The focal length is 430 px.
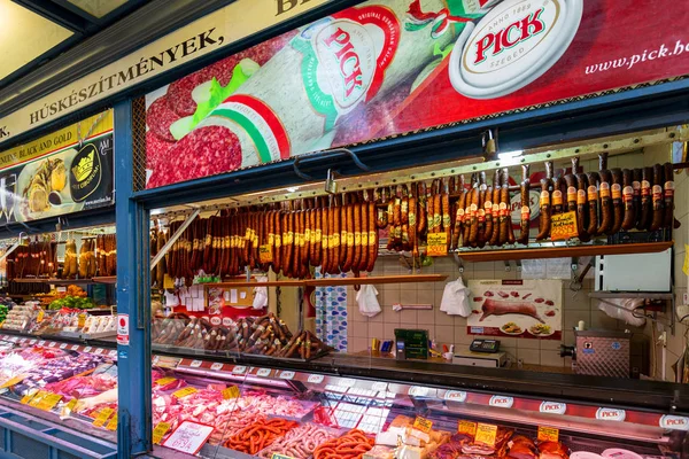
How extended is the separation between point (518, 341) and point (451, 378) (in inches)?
215

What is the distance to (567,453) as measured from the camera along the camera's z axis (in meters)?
2.27

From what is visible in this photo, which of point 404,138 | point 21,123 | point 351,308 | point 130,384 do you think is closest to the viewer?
point 404,138

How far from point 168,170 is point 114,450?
1.87 m

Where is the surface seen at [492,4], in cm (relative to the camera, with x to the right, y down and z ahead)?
(57, -87, 165)

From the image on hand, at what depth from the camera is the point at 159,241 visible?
374 cm

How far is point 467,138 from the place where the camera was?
70.1 inches

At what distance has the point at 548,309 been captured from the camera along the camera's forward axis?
739cm

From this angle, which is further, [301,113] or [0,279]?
[0,279]

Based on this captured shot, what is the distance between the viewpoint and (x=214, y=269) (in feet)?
11.1

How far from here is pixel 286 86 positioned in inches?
87.4

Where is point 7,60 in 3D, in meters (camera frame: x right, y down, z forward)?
(-2.93, -1.47, 3.72)

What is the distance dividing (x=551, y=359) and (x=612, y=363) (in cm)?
178

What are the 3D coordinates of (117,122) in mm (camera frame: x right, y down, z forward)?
(-1591, -753, 3006)

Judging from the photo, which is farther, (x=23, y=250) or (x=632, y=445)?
(x=23, y=250)

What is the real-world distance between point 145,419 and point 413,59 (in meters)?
2.74

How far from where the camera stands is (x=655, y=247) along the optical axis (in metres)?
2.21

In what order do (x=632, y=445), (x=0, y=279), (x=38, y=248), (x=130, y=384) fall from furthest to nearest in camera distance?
(x=0, y=279)
(x=38, y=248)
(x=130, y=384)
(x=632, y=445)

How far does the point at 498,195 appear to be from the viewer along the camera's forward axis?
2506mm

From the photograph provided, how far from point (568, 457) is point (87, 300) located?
23.6 feet

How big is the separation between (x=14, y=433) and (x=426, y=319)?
21.1 ft

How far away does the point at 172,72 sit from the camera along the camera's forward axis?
2.70 meters
